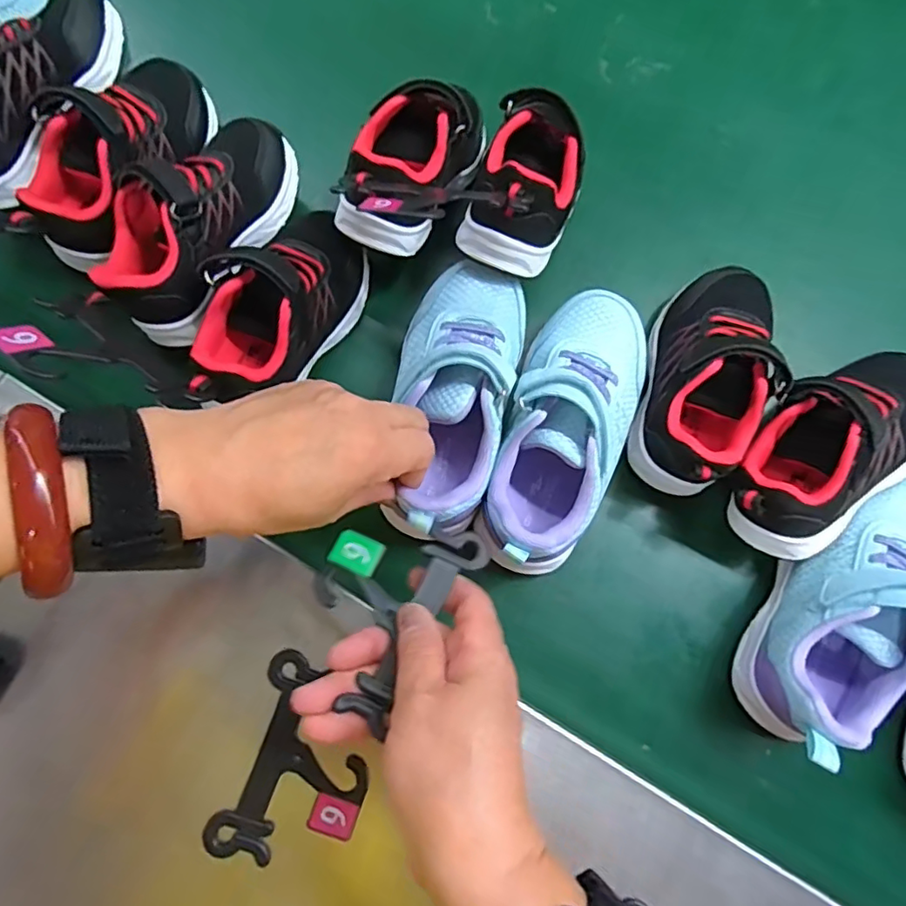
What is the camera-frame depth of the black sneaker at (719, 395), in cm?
35.9
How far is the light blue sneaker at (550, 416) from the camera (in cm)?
34.2
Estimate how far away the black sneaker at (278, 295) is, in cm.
35.1
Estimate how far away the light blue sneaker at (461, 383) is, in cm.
33.9
